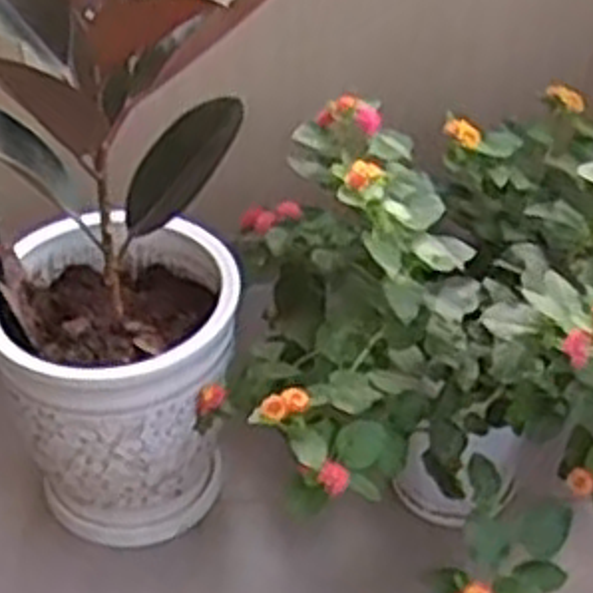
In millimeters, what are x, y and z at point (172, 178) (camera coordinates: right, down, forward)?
(-140, -132, 1339)

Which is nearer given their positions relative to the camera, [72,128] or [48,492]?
[72,128]

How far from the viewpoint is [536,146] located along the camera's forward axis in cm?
137.1

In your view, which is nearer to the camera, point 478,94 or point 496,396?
point 496,396

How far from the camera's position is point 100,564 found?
1.410 metres

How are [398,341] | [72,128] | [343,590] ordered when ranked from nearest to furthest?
[72,128] < [398,341] < [343,590]

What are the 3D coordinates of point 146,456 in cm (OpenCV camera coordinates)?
(-17.0, 18.1, 132.9)

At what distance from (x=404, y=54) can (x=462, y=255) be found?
0.354m

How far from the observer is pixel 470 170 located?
4.382ft

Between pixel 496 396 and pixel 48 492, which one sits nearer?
pixel 496 396

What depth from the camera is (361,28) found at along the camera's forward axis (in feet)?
4.819

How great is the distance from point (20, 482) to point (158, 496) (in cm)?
20.6

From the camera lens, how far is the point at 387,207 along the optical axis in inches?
47.42

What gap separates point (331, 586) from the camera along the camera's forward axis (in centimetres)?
141.0

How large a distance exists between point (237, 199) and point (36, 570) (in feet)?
1.801

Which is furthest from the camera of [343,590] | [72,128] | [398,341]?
[343,590]

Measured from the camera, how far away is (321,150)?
1.297 meters

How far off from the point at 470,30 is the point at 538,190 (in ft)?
0.750

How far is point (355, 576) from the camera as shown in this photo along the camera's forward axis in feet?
4.654

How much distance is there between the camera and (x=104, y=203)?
4.294ft

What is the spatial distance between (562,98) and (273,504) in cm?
58.9

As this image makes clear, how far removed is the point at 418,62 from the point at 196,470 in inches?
22.41

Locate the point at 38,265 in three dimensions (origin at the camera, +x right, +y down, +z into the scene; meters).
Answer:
(-0.304, -0.036, 1.396)
